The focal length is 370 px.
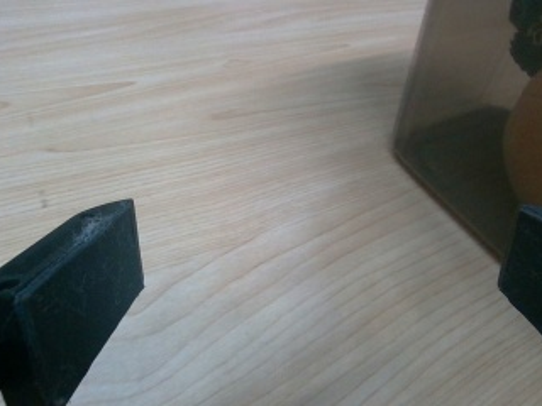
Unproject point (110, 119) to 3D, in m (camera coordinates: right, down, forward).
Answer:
(-0.095, -0.050, 0.222)

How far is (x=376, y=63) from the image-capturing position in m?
0.292

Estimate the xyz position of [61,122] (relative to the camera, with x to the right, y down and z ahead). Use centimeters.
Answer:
(-12.1, -4.7, 21.7)

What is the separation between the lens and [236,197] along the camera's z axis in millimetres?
188

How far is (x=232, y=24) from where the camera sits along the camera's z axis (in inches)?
12.48

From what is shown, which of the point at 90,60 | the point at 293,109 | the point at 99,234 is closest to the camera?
the point at 99,234

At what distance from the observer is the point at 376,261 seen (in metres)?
0.168

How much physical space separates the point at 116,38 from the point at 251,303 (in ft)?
0.795

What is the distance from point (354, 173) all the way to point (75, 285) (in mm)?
164

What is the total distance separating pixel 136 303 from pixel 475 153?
16.3 centimetres

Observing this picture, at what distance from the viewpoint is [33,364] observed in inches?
2.29

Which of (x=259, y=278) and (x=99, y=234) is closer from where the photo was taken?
(x=99, y=234)

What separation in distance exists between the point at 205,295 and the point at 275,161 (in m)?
0.088

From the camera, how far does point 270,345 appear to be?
14.1 cm

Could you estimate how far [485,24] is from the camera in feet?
0.478

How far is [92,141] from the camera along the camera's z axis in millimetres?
208

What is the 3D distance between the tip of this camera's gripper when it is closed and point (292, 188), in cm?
8.4

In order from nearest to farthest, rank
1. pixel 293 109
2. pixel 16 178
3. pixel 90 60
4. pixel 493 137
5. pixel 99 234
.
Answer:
pixel 99 234 → pixel 493 137 → pixel 16 178 → pixel 293 109 → pixel 90 60

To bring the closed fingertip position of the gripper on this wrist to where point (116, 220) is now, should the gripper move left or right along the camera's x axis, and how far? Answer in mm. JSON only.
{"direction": "left", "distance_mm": 48}

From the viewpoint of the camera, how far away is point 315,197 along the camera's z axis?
19.2 centimetres

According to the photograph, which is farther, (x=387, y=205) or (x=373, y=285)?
(x=387, y=205)

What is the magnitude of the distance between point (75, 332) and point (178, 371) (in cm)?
7.5

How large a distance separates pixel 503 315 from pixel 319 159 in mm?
118

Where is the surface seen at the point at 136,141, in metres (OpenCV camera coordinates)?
(-0.076, -0.035, 0.211)

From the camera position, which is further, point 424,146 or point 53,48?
point 53,48

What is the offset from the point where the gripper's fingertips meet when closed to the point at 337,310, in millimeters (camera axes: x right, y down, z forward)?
(13, 37, 39)

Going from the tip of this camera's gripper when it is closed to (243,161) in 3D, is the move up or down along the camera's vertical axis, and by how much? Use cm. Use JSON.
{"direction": "up", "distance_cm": 3.1}
